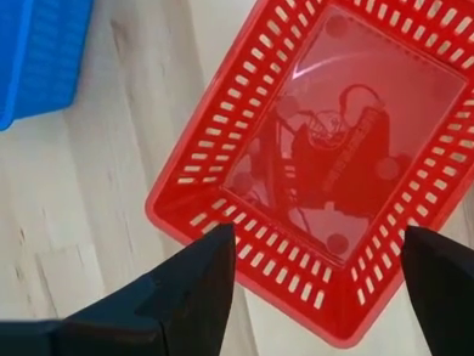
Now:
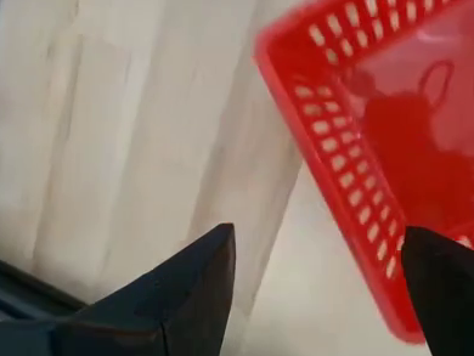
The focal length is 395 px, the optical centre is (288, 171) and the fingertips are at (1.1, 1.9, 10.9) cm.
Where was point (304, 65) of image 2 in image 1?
[191, 199]
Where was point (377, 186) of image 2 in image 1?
[290, 245]
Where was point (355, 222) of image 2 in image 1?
[273, 287]
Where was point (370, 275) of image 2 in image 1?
[300, 317]
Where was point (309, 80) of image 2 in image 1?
[200, 206]
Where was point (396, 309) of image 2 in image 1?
[327, 329]
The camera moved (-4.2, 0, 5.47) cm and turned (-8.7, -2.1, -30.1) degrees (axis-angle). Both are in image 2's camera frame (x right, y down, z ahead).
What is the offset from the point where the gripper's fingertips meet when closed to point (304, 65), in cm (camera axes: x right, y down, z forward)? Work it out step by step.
Same point in image 1: (191, 199)
Lens distortion: small
With the camera's turn undone = (191, 199) rotated by (8.7, 2.1, 30.1) degrees = (219, 93)
Disparity in x = 219 - 304 = -85 px
Pixels from centre = 219 - 288 = -69 px
Depth = (focal length * move right - pixels from centre * move ahead) / disparity = (395 * (-4.2) - (-69) * 5.47) / (-85) = (-1659 - (-377.43)) / (-85) = -1281.57 / (-85) = 15.1 cm
Right of the camera = (x - centre x) * depth / focal length = (304 - 288) * 15.1 / 395 = 0.6 cm
Down from the camera = (y - centre y) * depth / focal length = (65 - 171) * 15.1 / 395 = -4.1 cm
Offset = (right, down, depth) - fingertips = (0.6, -4.1, 15.1) - (1.1, 1.9, 10.9) = (-0.5, -6.0, 4.2) cm
Between the fingers? no
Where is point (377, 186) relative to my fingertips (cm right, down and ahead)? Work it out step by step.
Same point in image 1: (290, 245)
Lens distortion: small
With the camera's turn undone = (290, 245) rotated by (8.7, 2.1, 30.1) degrees = (282, 182)
Disparity in x = 282 - 377 = -95 px
Pixels from centre = 282 - 288 = -6 px
Depth = (focal length * move right - pixels from centre * move ahead) / disparity = (395 * (-4.2) - (-6) * 5.47) / (-95) = (-1659 - (-32.82)) / (-95) = -1626.18 / (-95) = 17.1 cm
Right of the camera = (x - centre x) * depth / focal length = (377 - 288) * 17.1 / 395 = 3.9 cm
Down from the camera = (y - centre y) * depth / focal length = (186 - 171) * 17.1 / 395 = 0.6 cm
Offset = (right, down, depth) - fingertips = (3.9, 0.6, 17.1) - (1.1, 1.9, 10.9) = (2.8, -1.3, 6.2) cm
Between the fingers? no
